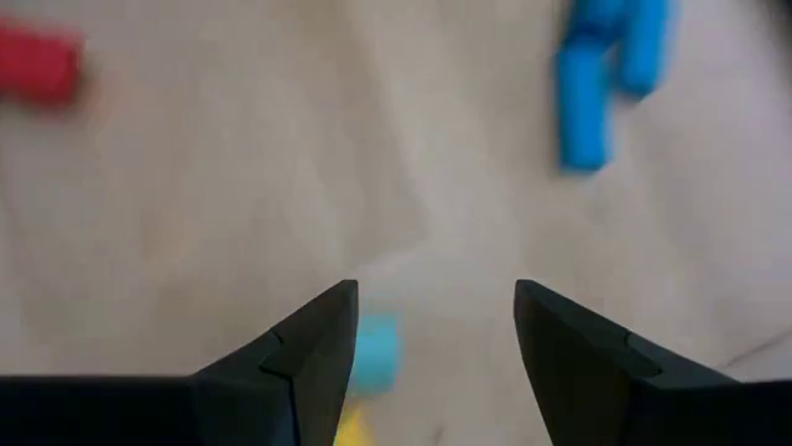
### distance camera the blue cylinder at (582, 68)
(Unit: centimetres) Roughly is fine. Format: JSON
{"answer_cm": 24}

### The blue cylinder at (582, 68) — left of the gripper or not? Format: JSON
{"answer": false}

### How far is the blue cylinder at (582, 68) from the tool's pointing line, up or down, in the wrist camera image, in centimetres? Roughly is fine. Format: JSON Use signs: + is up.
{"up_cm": 6}

